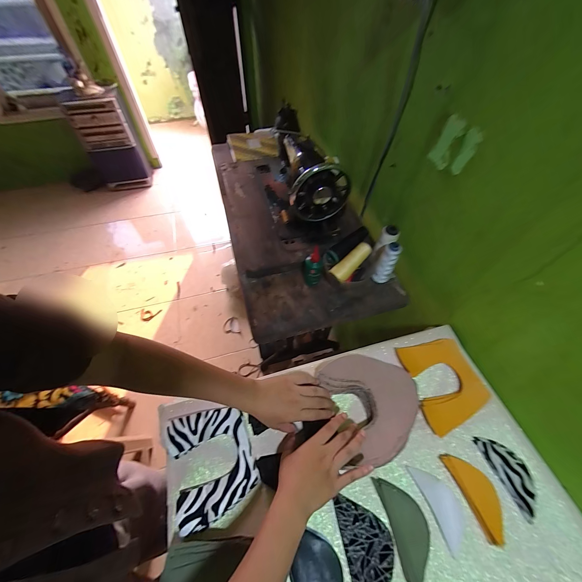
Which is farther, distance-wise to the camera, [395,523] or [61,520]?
[395,523]

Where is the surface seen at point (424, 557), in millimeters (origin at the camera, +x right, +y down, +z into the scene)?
(187, 373, 355)

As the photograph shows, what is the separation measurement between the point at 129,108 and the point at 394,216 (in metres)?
2.156

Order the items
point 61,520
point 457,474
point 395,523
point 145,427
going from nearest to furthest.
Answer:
point 61,520
point 395,523
point 457,474
point 145,427

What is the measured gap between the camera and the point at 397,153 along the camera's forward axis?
1.996 feet

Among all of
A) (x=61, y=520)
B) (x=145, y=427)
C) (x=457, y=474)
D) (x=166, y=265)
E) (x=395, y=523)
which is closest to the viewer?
(x=61, y=520)

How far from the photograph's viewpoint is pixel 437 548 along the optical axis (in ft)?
1.201

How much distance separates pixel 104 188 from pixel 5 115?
61.2 centimetres

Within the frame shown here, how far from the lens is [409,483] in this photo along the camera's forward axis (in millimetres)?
408

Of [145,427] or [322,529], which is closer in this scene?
[322,529]

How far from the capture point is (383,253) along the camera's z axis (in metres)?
0.575

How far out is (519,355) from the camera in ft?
1.419

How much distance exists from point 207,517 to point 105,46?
244.1 cm

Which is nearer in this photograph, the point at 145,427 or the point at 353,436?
the point at 353,436

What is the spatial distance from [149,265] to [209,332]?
626 millimetres

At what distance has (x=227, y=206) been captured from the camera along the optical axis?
2.538 feet

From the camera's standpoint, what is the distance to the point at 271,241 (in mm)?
685

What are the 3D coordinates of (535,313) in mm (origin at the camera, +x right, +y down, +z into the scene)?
(382, 35, 397)

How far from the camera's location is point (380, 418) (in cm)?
44.1

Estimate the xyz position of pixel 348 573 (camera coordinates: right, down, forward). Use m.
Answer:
(0.080, 0.389, 0.349)

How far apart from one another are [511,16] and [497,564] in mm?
749

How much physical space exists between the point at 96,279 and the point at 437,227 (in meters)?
1.748

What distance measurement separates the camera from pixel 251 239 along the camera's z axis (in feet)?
2.282
